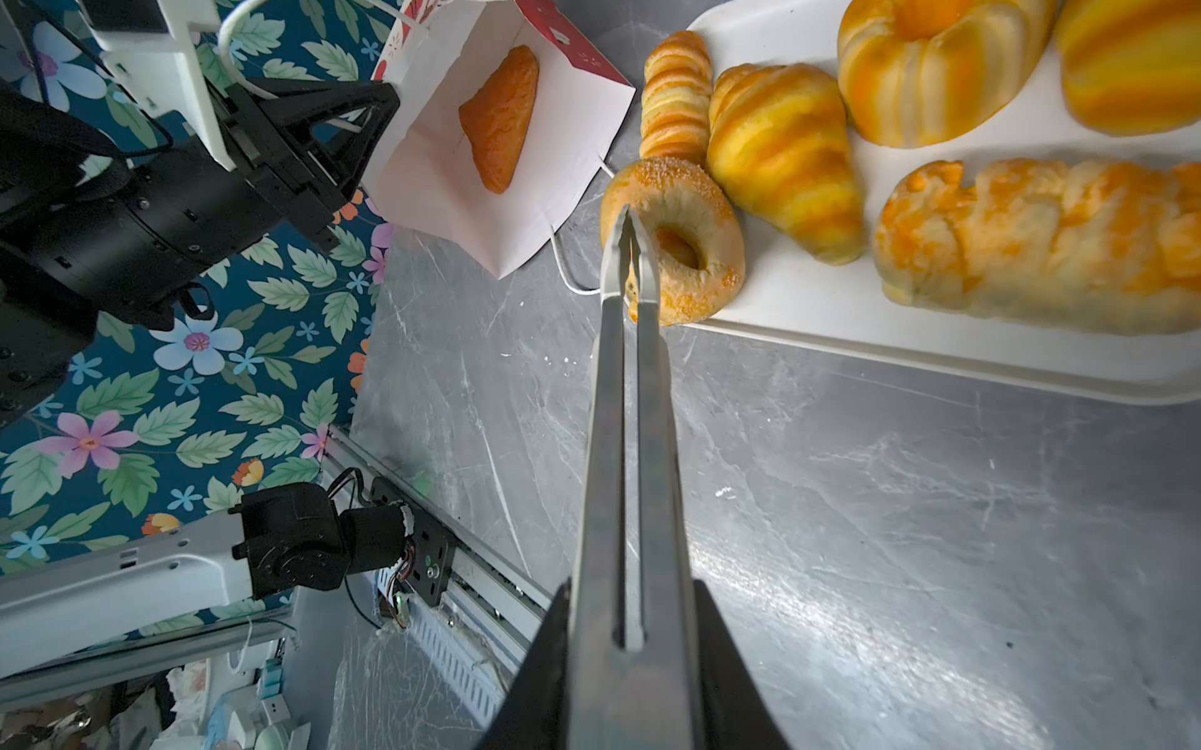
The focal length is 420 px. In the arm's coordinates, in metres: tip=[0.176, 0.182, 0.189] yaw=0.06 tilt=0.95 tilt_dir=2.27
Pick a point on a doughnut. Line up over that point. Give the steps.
Doughnut: pixel (708, 220)
Where the gripper would land: (833, 525)
Error right in the picture ≈ -0.035 m
Error up in the picture ≈ 0.159 m
Picture right, in the arm's axes = (cos(yaw), sin(yaw)) = (cos(0.06), sin(0.06)) = (0.998, 0.060)
Picture up, in the arm's axes = (-sin(yaw), cos(yaw)) = (-0.060, 0.998)
Move = error right × picture right + error up × picture up = -0.035 × (0.998, 0.060) + 0.159 × (-0.060, 0.998) = (-0.044, 0.157) m
Target = tip + move = (0.176, 0.182) + (-0.044, 0.157) = (0.132, 0.339) m
Length of the move = √((-0.044)² + 0.157²) = 0.163 m
Lined up to begin with (within 0.02 m)? 0.163 ≥ 0.02, so no
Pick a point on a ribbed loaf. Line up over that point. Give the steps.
Ribbed loaf: pixel (675, 91)
Where the gripper would land: (833, 525)
Error right in the picture ≈ -0.058 m
Error up in the picture ≈ 0.267 m
Picture right, in the arm's axes = (cos(yaw), sin(yaw)) = (cos(0.06), sin(0.06)) = (0.998, 0.060)
Picture up, in the arm's axes = (-sin(yaw), cos(yaw)) = (-0.060, 0.998)
Move = error right × picture right + error up × picture up = -0.058 × (0.998, 0.060) + 0.267 × (-0.060, 0.998) = (-0.074, 0.263) m
Target = tip + move = (0.176, 0.182) + (-0.074, 0.263) = (0.102, 0.445) m
Length of the move = √((-0.074)² + 0.263²) = 0.273 m
Lined up to begin with (within 0.02 m)? 0.273 ≥ 0.02, so no
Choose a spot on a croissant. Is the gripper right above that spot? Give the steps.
Croissant: pixel (787, 156)
Where the gripper would land: (833, 525)
Error right in the picture ≈ 0.011 m (measured parallel to the ground, though from here the point appears left of the landing spot)
Error up in the picture ≈ 0.180 m
Picture right, in the arm's axes = (cos(yaw), sin(yaw)) = (cos(0.06), sin(0.06)) = (0.998, 0.060)
Picture up, in the arm's axes = (-sin(yaw), cos(yaw)) = (-0.060, 0.998)
Move = error right × picture right + error up × picture up = 0.011 × (0.998, 0.060) + 0.180 × (-0.060, 0.998) = (0.000, 0.180) m
Target = tip + move = (0.176, 0.182) + (0.000, 0.180) = (0.176, 0.362) m
Length of the move = √(0.000² + 0.180²) = 0.180 m
Lined up (within 0.02 m)? 0.180 ≥ 0.02, so no
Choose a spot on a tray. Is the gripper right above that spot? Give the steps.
Tray: pixel (910, 350)
Where the gripper would land: (833, 525)
Error right in the picture ≈ 0.048 m
Error up in the picture ≈ 0.082 m
Picture right, in the arm's axes = (cos(yaw), sin(yaw)) = (cos(0.06), sin(0.06)) = (0.998, 0.060)
Picture up, in the arm's axes = (-sin(yaw), cos(yaw)) = (-0.060, 0.998)
Move = error right × picture right + error up × picture up = 0.048 × (0.998, 0.060) + 0.082 × (-0.060, 0.998) = (0.043, 0.085) m
Target = tip + move = (0.176, 0.182) + (0.043, 0.085) = (0.219, 0.267) m
Length of the move = √(0.043² + 0.085²) = 0.095 m
Lined up (within 0.02 m)? 0.095 ≥ 0.02, so no
